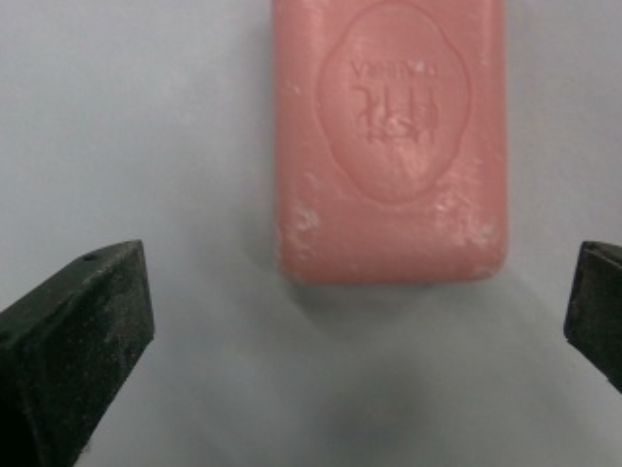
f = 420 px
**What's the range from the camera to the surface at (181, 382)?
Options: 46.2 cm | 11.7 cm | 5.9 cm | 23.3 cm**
11.7 cm

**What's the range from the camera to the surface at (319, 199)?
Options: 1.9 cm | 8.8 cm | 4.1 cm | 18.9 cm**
8.8 cm

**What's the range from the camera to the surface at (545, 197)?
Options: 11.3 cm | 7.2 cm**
11.3 cm

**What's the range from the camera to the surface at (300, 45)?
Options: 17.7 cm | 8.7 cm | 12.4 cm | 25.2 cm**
8.7 cm

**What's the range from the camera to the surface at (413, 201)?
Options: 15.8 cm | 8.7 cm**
8.7 cm

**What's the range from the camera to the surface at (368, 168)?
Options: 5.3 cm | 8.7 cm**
8.7 cm

